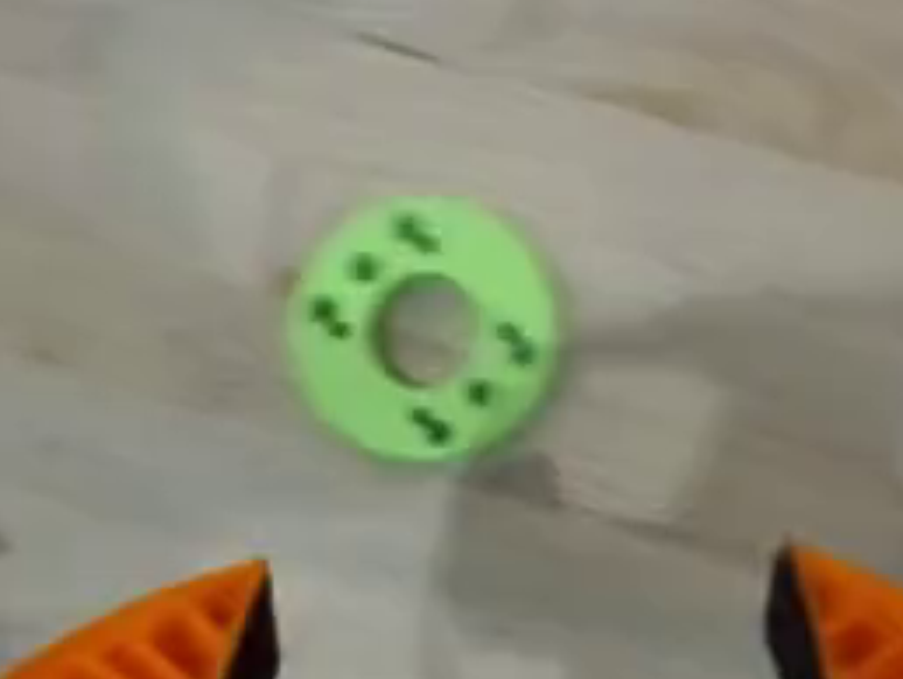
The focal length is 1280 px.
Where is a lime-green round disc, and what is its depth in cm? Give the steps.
Location: (425, 236)
Edge pixels: (330, 425), (521, 234)
Span in the image = √((521 - 330)² + (425 - 234)²) = 270 px
True span ≈ 8.9 cm
Distance = focal length · true span / span in the image = 1280 · 8.9 / 270 = 42.2 cm
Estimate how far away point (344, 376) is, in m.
0.43
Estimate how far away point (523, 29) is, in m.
0.43
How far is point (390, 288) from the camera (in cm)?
42.6
